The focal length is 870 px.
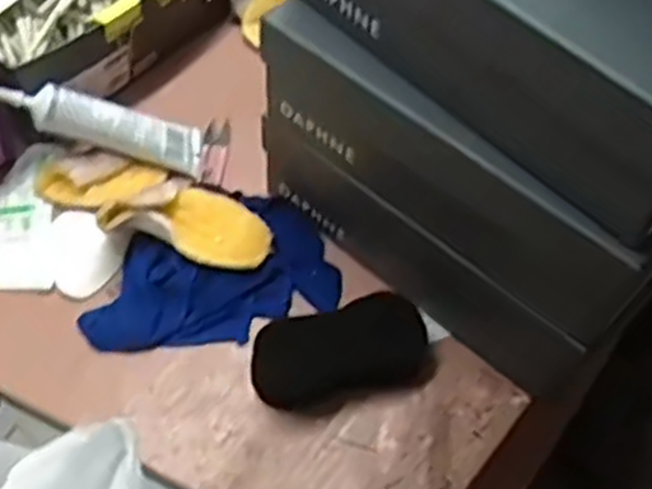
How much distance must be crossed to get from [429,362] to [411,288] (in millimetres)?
63

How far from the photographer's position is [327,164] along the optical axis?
2.121 ft

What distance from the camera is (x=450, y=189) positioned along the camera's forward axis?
0.546 m

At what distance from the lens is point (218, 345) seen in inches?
25.61

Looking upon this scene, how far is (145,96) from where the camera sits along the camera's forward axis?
2.703ft

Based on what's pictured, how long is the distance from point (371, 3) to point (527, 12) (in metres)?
0.125

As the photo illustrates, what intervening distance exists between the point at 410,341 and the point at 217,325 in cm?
14.8

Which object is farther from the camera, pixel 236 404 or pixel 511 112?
pixel 236 404

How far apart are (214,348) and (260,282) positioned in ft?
0.204

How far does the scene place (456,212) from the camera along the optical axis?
0.558 meters

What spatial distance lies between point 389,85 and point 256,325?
0.724 feet

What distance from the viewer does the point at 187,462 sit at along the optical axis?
0.599 m

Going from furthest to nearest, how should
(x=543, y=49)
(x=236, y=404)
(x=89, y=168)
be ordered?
(x=89, y=168)
(x=236, y=404)
(x=543, y=49)

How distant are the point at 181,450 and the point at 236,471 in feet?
0.135

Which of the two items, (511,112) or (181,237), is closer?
(511,112)

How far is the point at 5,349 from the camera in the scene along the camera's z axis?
0.652 metres

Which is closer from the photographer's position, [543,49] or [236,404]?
[543,49]

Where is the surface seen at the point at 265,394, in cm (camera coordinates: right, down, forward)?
(-4.4, 10.9, 63.3)

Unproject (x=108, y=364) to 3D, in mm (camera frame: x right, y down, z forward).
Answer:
(-165, 92, 657)

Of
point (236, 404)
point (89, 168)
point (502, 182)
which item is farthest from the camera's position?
point (89, 168)

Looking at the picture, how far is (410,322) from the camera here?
0.651 m

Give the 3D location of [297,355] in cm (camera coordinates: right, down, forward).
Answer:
(-2.1, 8.2, 63.9)

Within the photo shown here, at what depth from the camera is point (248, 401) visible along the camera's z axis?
634mm
